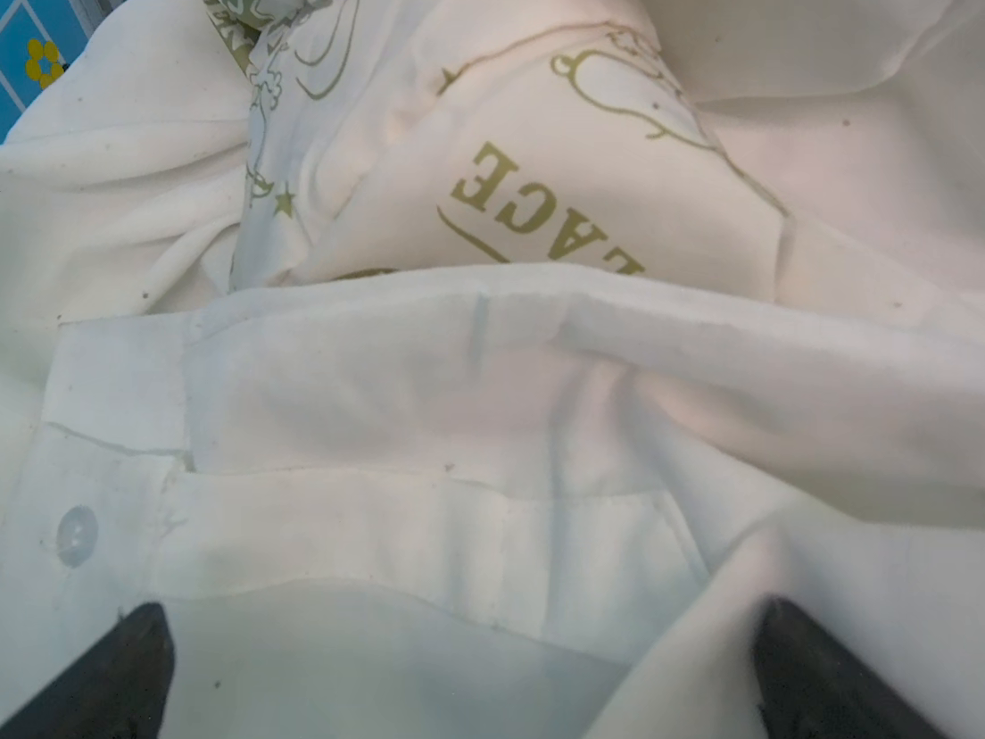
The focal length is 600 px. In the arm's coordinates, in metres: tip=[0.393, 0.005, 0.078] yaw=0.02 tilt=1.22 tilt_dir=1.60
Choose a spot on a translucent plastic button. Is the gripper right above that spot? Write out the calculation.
Translucent plastic button: at (76, 534)
Spot straight below the gripper: (457, 650)
Offset right in the image ≈ -0.085 m
Offset up in the image ≈ 0.028 m
Image right, in the arm's axes = (cos(yaw), sin(yaw)) = (cos(0.02), sin(0.02)) = (1.000, 0.020)
Image up, in the arm's axes = (-sin(yaw), cos(yaw)) = (-0.020, 1.000)
Move = offset right * image right + offset up * image up = -0.085 * (1.000, 0.020) + 0.028 * (-0.020, 1.000) = (-0.086, 0.026) m
Goal = tip + move = (0.393, 0.005) + (-0.086, 0.026) = (0.307, 0.031) m
Distance to move = sqrt((-0.086)^2 + 0.026^2) = 0.090 m
Lined up (within 0.02 m)? 0.090 >= 0.02, so no
